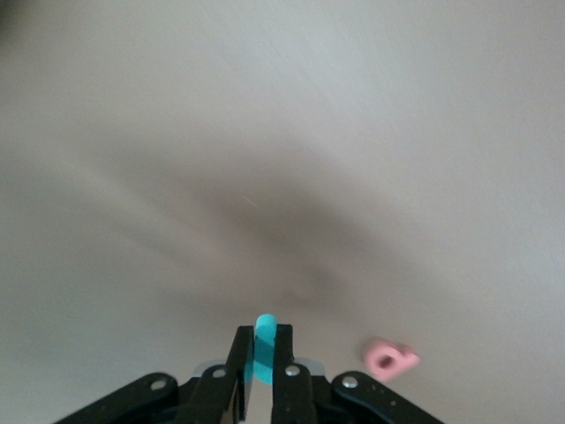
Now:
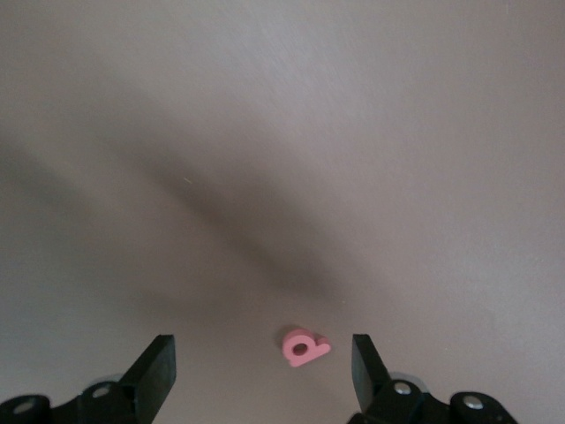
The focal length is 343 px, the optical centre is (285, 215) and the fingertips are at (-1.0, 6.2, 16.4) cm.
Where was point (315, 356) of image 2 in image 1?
[405, 368]
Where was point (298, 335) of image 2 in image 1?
[381, 347]
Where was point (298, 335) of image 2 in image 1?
[381, 347]
